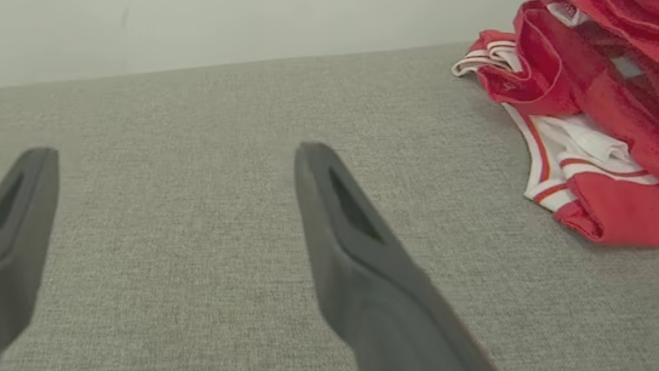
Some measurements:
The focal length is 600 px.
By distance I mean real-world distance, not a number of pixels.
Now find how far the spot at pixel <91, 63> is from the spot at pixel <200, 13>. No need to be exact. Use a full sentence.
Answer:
Going straight from the spot at pixel <200, 13> to the spot at pixel <91, 63> covers 13 cm.
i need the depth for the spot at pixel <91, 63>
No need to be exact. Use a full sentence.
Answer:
In this image, the depth of the spot at pixel <91, 63> is roughly 61 cm.
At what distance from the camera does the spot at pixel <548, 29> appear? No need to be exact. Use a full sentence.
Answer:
The scene depth at the spot at pixel <548, 29> is 36 cm.
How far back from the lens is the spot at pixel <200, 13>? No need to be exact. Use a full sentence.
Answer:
In camera coordinates, the spot at pixel <200, 13> has a depth of 60 cm.
